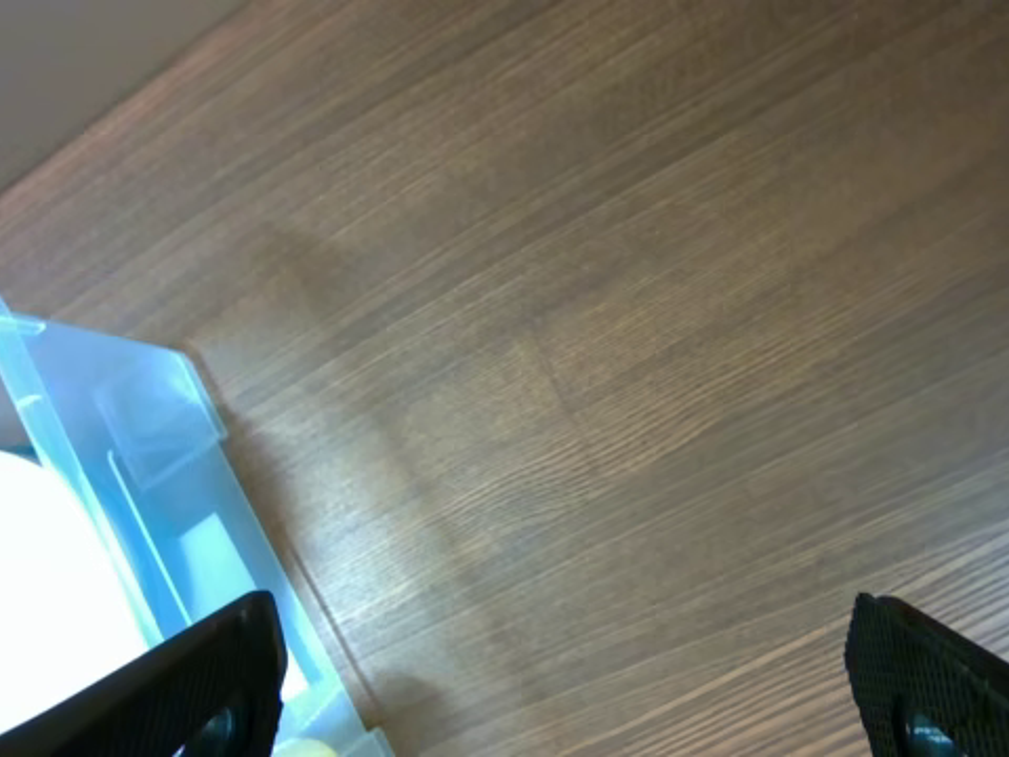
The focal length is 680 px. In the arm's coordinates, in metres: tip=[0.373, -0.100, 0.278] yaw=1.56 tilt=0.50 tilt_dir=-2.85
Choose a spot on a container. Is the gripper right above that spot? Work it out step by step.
Container: at (53, 392)
Where the gripper would land: (667, 465)
Error right in the picture ~ -0.278 m
Error up in the picture ~ 0.037 m
Picture right, in the arm's axes = (cos(yaw), sin(yaw)) = (cos(1.56), sin(1.56)) = (0.011, 1.000)
Picture up, in the arm's axes = (-sin(yaw), cos(yaw)) = (-1.000, 0.011)
Move = error right * picture right + error up * picture up = -0.278 * (0.011, 1.000) + 0.037 * (-1.000, 0.011) = (-0.040, -0.278) m
New position = tip + move = (0.373, -0.100) + (-0.040, -0.278) = (0.333, -0.378) m
Distance to move = sqrt((-0.040)**2 + (-0.278)**2) = 0.281 m
Lined up (within 0.02 m)? 0.281 >= 0.02, so no
